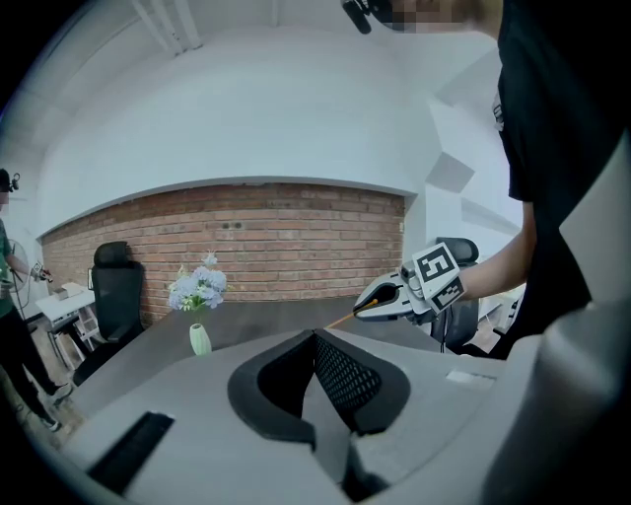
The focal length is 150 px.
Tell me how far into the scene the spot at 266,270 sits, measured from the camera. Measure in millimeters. 826
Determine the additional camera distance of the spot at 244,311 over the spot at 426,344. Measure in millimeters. 282
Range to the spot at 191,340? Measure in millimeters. 328
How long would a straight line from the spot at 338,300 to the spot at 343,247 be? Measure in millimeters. 322
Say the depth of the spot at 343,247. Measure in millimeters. 889
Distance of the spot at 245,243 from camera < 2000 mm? yes
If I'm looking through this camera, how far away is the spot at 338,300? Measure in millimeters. 858
